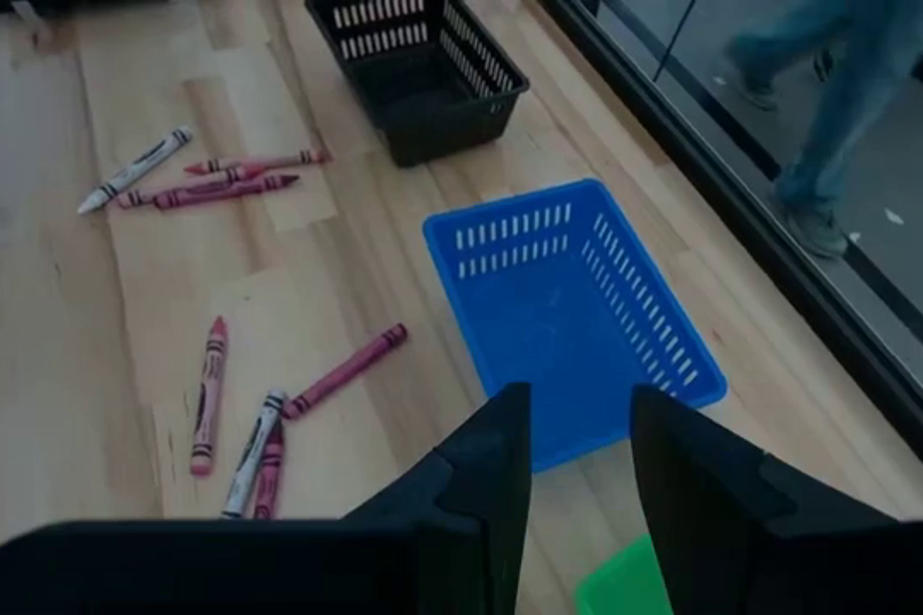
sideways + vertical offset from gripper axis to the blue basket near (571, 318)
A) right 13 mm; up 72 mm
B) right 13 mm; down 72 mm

B

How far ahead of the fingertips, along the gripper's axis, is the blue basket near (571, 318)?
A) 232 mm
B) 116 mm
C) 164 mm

A

